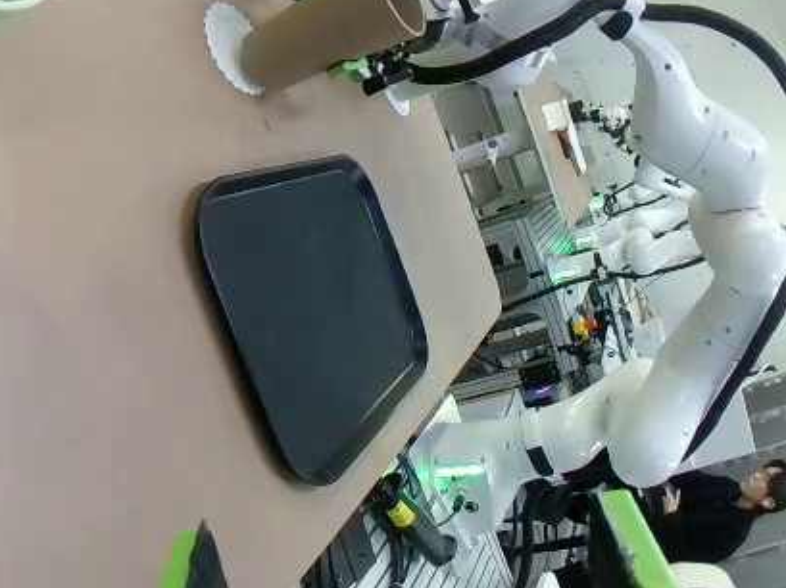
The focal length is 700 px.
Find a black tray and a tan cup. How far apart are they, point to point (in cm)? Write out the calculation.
Black tray: pixel (314, 300), depth ≈ 63.7 cm
Tan cup: pixel (362, 14), depth ≈ 56.6 cm
Gap in the image plane ≈ 25.1 cm
Depth gap = 63.7 − 56.6 = 7.1 cm
Straight-line distance = √(gap in the image plane² + depth gap²) = √(25.1² + 7.1²) = 26.1 cm
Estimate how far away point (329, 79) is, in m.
0.820
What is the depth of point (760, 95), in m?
4.231
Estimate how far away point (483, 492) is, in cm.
103.3
